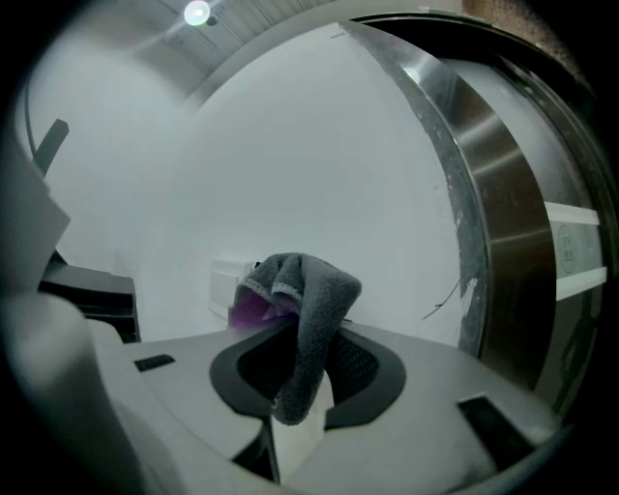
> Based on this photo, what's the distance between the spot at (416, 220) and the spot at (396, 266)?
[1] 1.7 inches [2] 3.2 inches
[1] 1.7 inches
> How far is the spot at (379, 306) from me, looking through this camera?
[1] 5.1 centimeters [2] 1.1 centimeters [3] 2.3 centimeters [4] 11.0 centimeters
[4] 11.0 centimeters
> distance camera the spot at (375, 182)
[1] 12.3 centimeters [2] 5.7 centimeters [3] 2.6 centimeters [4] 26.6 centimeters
[1] 12.3 centimeters
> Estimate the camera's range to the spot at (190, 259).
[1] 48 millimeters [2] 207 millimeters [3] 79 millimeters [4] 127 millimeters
[2] 207 millimeters
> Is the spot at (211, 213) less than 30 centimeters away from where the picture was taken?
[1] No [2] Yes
[2] Yes
